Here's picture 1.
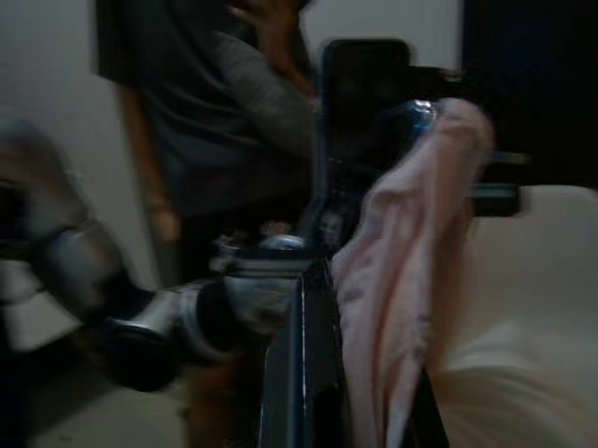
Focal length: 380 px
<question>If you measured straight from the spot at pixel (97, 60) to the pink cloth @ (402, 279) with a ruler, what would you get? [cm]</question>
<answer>99.1</answer>
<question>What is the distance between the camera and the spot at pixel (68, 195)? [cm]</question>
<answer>28.3</answer>
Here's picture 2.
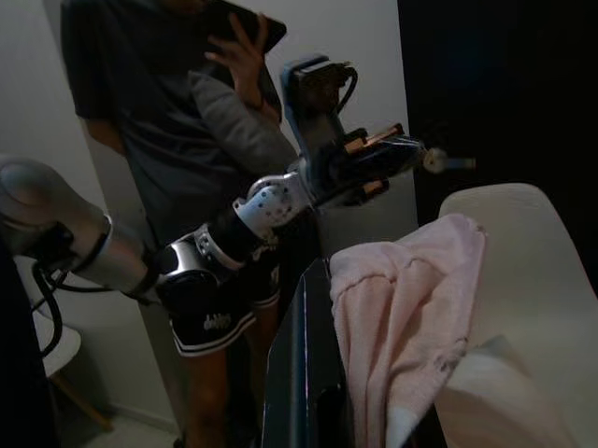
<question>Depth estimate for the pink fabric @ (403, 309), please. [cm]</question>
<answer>7.5</answer>
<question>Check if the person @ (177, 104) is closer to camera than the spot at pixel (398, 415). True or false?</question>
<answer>False.</answer>
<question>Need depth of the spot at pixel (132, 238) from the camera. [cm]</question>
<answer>38.3</answer>
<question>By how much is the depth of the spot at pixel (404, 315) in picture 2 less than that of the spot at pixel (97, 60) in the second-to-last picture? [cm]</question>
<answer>78.2</answer>
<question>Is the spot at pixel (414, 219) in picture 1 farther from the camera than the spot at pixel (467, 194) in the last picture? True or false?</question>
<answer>False.</answer>
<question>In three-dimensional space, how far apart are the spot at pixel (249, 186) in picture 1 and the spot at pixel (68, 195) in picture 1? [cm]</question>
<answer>61.4</answer>
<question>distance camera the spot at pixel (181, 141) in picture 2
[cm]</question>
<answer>87.6</answer>
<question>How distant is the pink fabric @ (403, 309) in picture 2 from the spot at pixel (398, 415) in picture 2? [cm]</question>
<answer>1.9</answer>
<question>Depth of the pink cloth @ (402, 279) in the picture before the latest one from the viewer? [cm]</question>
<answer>7.3</answer>
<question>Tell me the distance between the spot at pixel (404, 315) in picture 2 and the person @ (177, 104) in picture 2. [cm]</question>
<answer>88.2</answer>
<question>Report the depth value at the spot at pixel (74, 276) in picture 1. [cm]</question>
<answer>28.3</answer>
